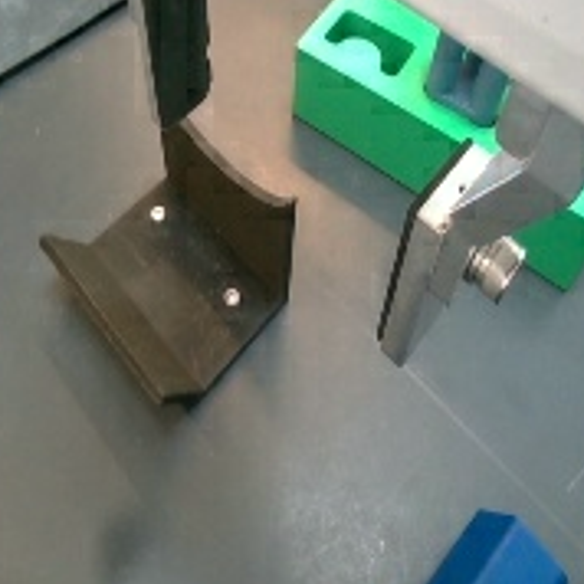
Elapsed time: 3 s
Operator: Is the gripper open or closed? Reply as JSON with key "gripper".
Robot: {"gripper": "open"}
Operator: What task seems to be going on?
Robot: The robot seems to be handling or approaching parts on a grey work surface, though the exact task isn't clear.
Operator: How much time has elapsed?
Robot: 3 seconds have elapsed.
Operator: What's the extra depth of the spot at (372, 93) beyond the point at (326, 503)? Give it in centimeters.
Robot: 8.4
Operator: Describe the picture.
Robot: An open gripper is above a grey surface with a dark curved bracket held by two screws, a green block with a cutout, and part of a blue object.
